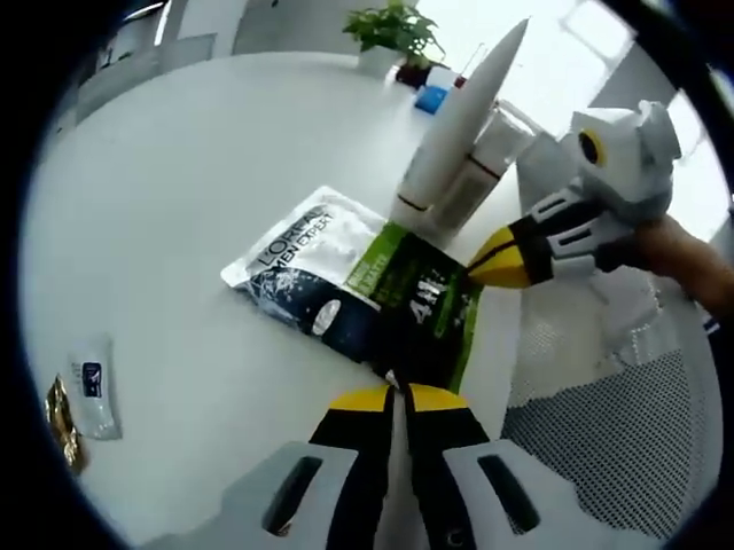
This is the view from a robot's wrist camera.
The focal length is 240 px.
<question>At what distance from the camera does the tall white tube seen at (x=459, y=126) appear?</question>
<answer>about 116 millimetres</answer>
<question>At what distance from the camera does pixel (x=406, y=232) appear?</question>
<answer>about 195 millimetres</answer>
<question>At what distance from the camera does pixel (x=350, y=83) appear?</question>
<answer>about 458 millimetres</answer>
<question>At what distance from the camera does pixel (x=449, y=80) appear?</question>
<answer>about 450 millimetres</answer>
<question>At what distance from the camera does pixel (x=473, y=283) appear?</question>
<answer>about 192 millimetres</answer>
